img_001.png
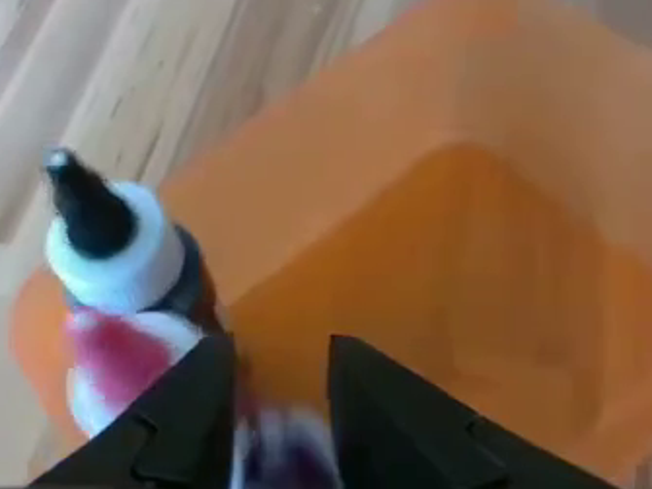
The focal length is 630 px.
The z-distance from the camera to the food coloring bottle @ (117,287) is 0.125 m.
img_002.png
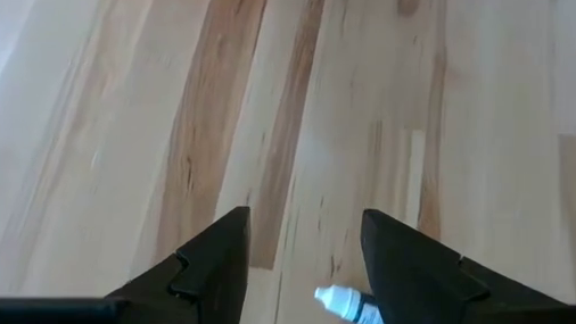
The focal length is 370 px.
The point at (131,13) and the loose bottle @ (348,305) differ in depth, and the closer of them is the loose bottle @ (348,305).
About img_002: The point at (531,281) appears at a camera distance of 0.237 m.
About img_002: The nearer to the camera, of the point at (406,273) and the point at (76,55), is the point at (406,273).
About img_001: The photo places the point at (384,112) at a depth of 0.271 m.
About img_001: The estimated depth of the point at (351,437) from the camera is 0.092 m.
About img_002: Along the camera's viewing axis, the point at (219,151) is 0.254 m out.
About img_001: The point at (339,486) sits 0.097 m from the camera.
